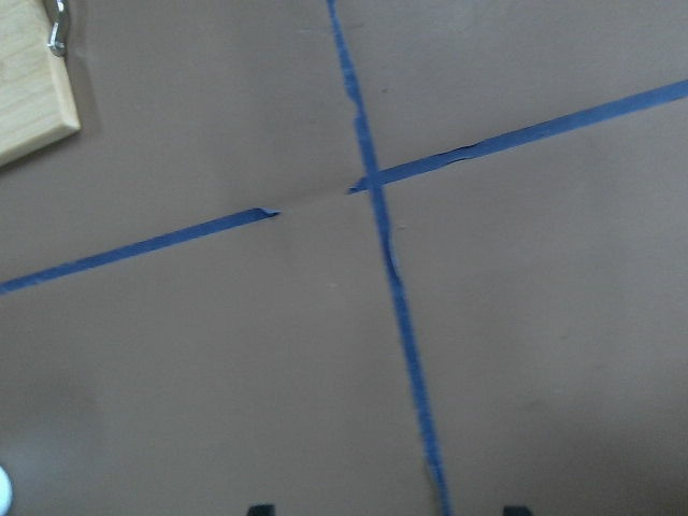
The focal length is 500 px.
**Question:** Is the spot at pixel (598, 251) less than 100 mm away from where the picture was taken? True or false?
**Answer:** False

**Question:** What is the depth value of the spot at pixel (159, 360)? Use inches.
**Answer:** 15 in

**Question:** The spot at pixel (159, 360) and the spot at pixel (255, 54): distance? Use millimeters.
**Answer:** 245 mm

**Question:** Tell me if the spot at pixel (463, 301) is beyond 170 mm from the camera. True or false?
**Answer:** True

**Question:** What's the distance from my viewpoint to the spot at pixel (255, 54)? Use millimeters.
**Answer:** 366 mm

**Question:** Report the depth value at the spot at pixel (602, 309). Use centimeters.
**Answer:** 31 cm

